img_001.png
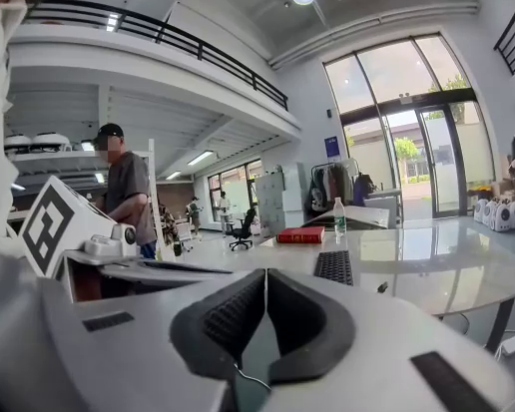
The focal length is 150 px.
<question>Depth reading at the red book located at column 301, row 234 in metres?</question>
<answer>Close to 0.87m.</answer>
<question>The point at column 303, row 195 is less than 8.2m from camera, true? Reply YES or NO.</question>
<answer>YES</answer>
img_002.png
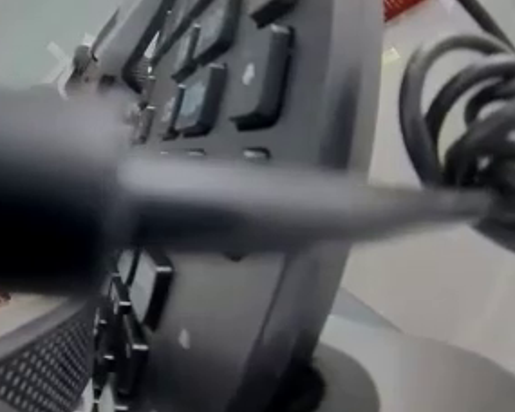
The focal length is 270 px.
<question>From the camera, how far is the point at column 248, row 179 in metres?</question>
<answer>It's about 0.11m away.</answer>
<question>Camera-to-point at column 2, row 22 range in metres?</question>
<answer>The camera is 1.31m from the point at column 2, row 22.</answer>
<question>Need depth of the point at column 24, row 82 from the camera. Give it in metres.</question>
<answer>Estimated at 2.27m.</answer>
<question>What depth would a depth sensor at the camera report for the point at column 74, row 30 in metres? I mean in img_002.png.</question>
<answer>The point at column 74, row 30 sits about 2.38m away.</answer>
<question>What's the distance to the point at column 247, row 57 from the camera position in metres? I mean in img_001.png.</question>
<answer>It's about 2.61m away.</answer>
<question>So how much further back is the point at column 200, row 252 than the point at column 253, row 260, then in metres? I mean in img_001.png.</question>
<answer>3.25m more distance.</answer>
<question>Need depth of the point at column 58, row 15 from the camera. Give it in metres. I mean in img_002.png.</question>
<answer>It's about 1.91m away.</answer>
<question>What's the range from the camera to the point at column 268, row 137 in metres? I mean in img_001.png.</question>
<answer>Its depth is about 4.02m.</answer>
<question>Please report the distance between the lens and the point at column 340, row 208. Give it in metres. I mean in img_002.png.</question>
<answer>The depth is 0.12m.</answer>
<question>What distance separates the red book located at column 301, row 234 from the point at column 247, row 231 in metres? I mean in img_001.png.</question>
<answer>3.17m or so.</answer>
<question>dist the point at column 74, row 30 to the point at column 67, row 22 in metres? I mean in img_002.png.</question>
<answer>Somewhere around 0.25m.</answer>
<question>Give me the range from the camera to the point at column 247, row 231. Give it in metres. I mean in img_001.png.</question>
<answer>About 3.95m from the camera.</answer>
